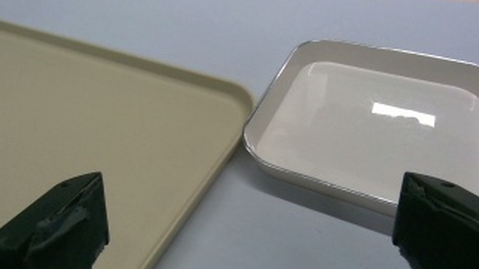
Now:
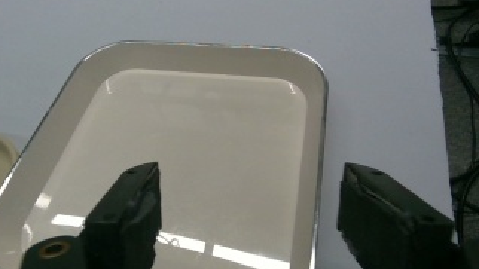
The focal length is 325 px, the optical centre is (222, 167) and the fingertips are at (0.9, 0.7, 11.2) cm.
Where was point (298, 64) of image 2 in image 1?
out of view
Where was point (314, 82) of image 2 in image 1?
out of view
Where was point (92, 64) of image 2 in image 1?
[302, 53]
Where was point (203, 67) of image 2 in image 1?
[393, 70]
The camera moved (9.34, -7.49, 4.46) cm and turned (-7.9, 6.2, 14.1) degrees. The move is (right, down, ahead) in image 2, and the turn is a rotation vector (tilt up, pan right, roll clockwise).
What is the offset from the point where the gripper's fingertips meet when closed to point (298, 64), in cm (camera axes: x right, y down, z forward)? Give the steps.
Same point in image 1: out of view, so can't triangulate
Depth by eye ~ 18.8 cm
Right of the camera = (x - centre x) * depth / focal length = (298 - 222) * 18.8 / 325 = 4.4 cm
Down from the camera = (y - centre y) * depth / focal length = (64 - 167) * 18.8 / 325 = -6.0 cm
From the fingertips = (right, down, depth) - fingertips = (4.4, -6.0, 18.8) - (0.9, 0.7, 11.2) = (3.5, -6.7, 7.6) cm
Between the fingers? no
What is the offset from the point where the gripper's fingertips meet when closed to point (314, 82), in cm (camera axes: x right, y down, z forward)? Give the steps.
Same point in image 1: out of view, so can't triangulate
Depth by eye ~ 18.1 cm
Right of the camera = (x - centre x) * depth / focal length = (314 - 222) * 18.1 / 325 = 5.1 cm
Down from the camera = (y - centre y) * depth / focal length = (82 - 167) * 18.1 / 325 = -4.7 cm
From the fingertips = (right, down, depth) - fingertips = (5.1, -4.7, 18.1) - (0.9, 0.7, 11.2) = (4.2, -5.4, 6.9) cm
Between the fingers? no
